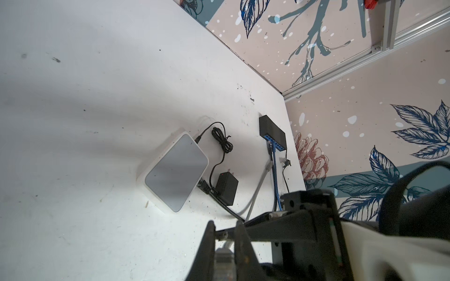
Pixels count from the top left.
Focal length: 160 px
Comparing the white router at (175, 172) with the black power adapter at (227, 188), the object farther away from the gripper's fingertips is the black power adapter.
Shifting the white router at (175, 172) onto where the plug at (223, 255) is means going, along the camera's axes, 7.0 centimetres right, 0.4 centimetres down and 15.5 centimetres back.
